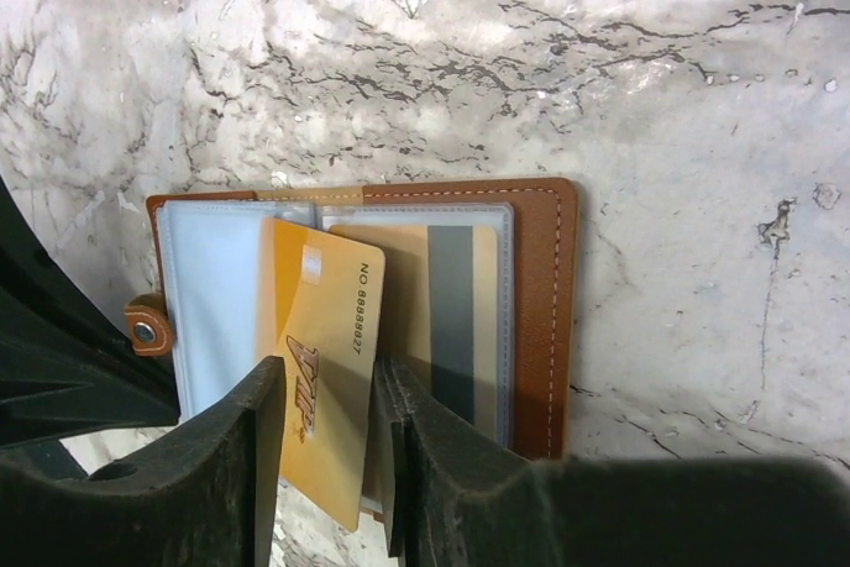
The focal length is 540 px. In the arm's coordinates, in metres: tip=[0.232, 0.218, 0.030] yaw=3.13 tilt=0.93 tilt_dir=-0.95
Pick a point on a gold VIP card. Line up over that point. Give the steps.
Gold VIP card: at (320, 271)
Going straight down, the gripper lands at: (341, 362)
Offset right in the image: about -0.008 m
Offset up in the image: about 0.025 m
Image right, in the arm's axes = (cos(yaw), sin(yaw)) = (cos(3.13), sin(3.13)) = (-1.000, 0.012)
Image up, in the arm's axes = (-sin(yaw), cos(yaw)) = (-0.012, -1.000)
Move = offset right * image right + offset up * image up = -0.008 * (-1.000, 0.012) + 0.025 * (-0.012, -1.000) = (0.008, -0.025) m
New position = tip + move = (0.232, 0.218) + (0.008, -0.025) = (0.240, 0.193) m
Length of the move = sqrt(0.008^2 + (-0.025)^2) = 0.026 m
Lined up to begin with (within 0.02 m)? 0.026 >= 0.02, so no
